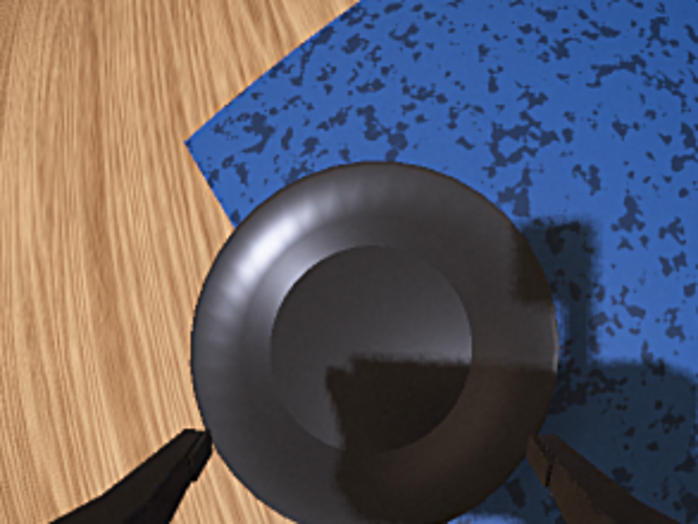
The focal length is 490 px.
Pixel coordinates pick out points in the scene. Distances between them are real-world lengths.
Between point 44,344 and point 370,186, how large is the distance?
29.9 cm

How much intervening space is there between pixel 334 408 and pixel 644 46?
11.57 inches

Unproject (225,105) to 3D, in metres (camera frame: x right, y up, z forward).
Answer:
(-0.091, 0.114, 0.341)

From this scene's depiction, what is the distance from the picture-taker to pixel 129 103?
0.38 m

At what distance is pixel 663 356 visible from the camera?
0.712 feet

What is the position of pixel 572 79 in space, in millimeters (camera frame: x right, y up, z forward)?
(137, 111, 265)

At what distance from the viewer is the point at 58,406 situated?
0.33 m

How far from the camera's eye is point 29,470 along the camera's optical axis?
0.33 m

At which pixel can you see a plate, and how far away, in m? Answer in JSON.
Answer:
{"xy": [375, 351], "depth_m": 0.262}

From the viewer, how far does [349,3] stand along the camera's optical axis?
0.33m

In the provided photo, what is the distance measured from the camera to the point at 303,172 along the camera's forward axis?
0.31 meters

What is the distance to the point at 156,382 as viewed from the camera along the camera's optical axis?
1.011 feet

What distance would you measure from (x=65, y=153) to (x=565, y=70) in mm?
417

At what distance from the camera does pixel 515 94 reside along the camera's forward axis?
0.902 ft
